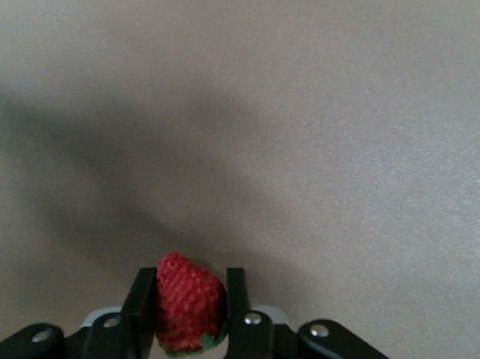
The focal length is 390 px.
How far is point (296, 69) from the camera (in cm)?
16.3
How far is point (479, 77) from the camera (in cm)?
15.2
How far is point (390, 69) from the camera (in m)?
0.157
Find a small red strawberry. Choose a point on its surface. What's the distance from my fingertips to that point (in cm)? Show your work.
Where the fingertips would meet: at (191, 288), depth ≈ 16.4 cm
Small red strawberry: at (187, 314), depth ≈ 13.5 cm
Ahead = object depth - fingertip depth = 13.5 - 16.4 = -2.9 cm
Right of the fingertips ≈ 0.0 cm
Down from the fingertips ≈ -0.1 cm
Distance = √(ahead² + right² + down²) = √((-2.9)² + 0.0² + (-0.1)²) = 2.9 cm
